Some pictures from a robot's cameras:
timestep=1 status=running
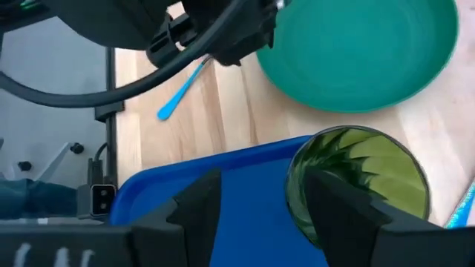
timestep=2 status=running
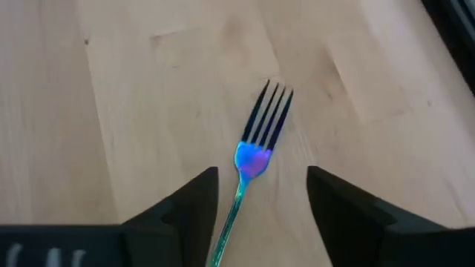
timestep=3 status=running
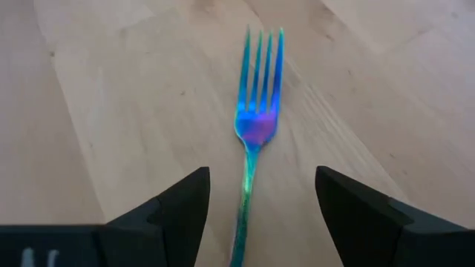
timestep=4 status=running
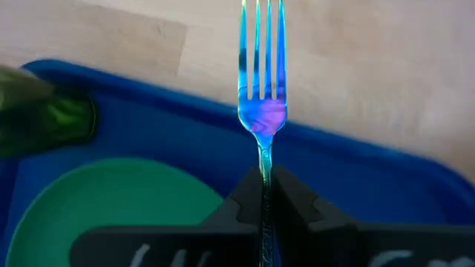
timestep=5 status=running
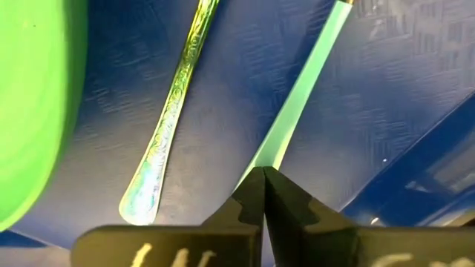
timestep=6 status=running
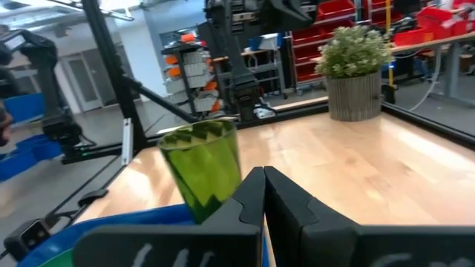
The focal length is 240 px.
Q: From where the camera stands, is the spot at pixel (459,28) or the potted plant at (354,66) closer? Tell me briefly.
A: Going with the potted plant at (354,66).
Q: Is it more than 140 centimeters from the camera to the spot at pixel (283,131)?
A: no
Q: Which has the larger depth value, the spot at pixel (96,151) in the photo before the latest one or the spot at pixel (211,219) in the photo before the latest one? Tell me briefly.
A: The spot at pixel (96,151) in the photo before the latest one is farther.
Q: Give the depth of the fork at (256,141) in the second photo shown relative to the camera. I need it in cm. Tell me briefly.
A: Roughly 17.2 centimeters.
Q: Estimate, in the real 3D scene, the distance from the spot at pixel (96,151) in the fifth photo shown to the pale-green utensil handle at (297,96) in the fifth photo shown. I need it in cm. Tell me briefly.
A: Close to 9.4 centimeters.
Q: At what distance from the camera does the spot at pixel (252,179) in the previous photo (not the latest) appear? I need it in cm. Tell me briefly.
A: Its depth is about 8.9 centimeters.
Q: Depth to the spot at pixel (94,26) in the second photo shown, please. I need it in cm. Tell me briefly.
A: Depth: 18.2 centimeters.
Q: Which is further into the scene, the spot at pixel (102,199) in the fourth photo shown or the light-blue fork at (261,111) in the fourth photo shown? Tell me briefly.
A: The spot at pixel (102,199) in the fourth photo shown.
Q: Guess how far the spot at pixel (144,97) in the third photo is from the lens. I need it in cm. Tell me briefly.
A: Looks like 14.9 centimeters.
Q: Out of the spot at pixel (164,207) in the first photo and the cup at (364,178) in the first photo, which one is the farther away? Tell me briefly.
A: Probably the cup at (364,178) in the first photo.
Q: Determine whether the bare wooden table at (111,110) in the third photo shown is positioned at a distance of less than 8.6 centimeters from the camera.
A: no
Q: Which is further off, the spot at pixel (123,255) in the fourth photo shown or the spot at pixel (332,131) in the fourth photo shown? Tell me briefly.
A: The spot at pixel (332,131) in the fourth photo shown, it's more distant.
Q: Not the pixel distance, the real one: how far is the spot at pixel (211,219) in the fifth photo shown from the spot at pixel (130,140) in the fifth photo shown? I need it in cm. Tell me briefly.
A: I'd say 6.5 centimeters.
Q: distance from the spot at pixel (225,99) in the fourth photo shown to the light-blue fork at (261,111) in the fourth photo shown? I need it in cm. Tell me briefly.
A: roughly 11.2 centimeters
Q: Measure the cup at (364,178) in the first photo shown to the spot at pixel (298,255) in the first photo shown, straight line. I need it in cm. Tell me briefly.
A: approx 16.2 centimeters
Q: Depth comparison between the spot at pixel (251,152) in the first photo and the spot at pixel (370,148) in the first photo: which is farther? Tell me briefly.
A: The spot at pixel (251,152) in the first photo lies farther out.
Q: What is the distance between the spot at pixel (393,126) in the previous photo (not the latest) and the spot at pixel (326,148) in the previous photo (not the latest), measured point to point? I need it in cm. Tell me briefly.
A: About 2.8 centimeters apart.
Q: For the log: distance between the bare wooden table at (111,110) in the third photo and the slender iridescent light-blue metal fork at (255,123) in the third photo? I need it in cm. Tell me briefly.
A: approx 8.8 centimeters
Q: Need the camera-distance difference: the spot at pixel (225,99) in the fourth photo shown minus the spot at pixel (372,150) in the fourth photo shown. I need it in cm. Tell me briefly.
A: 3.2 centimeters behind.
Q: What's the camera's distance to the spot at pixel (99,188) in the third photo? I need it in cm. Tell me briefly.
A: Close to 12.9 centimeters.
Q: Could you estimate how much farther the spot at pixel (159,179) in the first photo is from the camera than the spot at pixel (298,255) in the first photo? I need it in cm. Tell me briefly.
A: I'd say 5.6 centimeters.
